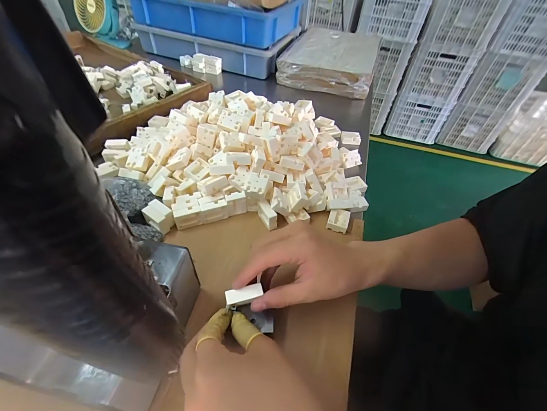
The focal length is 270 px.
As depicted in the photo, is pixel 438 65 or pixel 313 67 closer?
pixel 313 67

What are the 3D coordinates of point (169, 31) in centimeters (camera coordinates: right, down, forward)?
(-29.4, -48.9, 75.4)

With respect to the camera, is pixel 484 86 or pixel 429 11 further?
pixel 484 86

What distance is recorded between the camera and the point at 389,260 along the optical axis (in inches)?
11.41

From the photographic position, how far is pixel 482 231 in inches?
14.02

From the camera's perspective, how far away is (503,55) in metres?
1.451

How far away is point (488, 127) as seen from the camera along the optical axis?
5.929 feet

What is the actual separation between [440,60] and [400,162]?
0.608 meters

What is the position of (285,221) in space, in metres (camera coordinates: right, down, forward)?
(0.017, 0.022, 0.382)

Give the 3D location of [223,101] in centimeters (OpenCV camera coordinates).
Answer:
(-9.1, -18.9, 48.6)

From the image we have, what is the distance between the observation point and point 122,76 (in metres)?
0.619

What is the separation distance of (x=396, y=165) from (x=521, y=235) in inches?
61.62

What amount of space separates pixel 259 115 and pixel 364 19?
141.8 centimetres

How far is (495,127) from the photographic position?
5.890 feet

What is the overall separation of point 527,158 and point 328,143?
6.913 ft

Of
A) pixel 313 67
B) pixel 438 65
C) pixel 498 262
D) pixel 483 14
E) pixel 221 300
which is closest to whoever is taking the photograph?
pixel 221 300

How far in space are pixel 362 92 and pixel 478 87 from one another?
145.8cm

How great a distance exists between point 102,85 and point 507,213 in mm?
803

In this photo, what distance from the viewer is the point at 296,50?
2.416 feet

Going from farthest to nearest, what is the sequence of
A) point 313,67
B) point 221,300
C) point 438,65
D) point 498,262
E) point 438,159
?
point 438,159 > point 438,65 > point 313,67 > point 498,262 > point 221,300

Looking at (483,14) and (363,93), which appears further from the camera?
(483,14)

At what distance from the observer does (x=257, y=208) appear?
0.395 m

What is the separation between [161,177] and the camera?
373 mm
